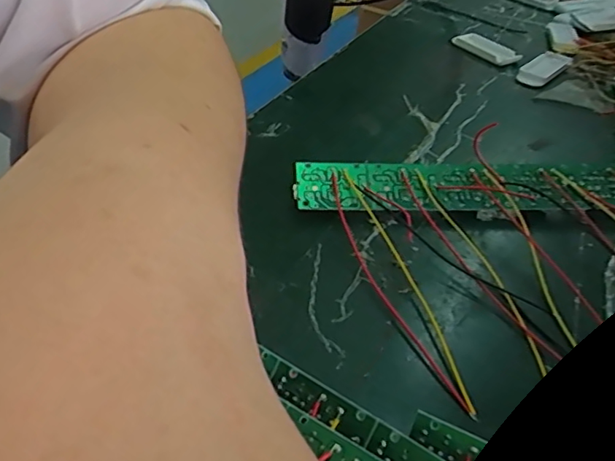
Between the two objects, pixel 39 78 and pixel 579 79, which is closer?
pixel 39 78

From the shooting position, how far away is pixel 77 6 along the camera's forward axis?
22.6cm

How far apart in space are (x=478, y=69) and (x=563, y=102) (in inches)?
2.73

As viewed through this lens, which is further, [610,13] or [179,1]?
[610,13]

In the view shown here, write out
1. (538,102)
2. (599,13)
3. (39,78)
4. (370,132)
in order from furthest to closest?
(599,13) → (538,102) → (370,132) → (39,78)

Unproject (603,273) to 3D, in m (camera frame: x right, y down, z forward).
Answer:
(0.132, 0.019, 0.258)

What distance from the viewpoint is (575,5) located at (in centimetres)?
54.3

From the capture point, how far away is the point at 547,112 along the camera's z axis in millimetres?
382

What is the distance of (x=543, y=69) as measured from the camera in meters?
0.422

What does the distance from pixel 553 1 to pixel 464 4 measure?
87 mm

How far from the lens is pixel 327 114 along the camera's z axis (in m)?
0.359

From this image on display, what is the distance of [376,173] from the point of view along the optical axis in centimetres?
27.8

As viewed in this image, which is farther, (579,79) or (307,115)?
(579,79)

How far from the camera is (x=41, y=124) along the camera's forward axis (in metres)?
0.222

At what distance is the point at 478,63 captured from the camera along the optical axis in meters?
0.439

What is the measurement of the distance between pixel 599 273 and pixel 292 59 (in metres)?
0.610

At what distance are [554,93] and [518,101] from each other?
1.15 inches

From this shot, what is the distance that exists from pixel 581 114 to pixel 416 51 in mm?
145

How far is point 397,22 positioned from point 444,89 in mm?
146

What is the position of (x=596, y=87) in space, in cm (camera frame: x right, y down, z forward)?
(20.7, -10.3, 41.6)

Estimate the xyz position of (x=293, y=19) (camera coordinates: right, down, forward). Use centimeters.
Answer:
(-1.9, -27.5, 72.8)

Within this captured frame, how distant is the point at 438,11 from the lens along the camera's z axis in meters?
0.530

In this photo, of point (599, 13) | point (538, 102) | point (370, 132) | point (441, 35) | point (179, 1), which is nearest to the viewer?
point (179, 1)
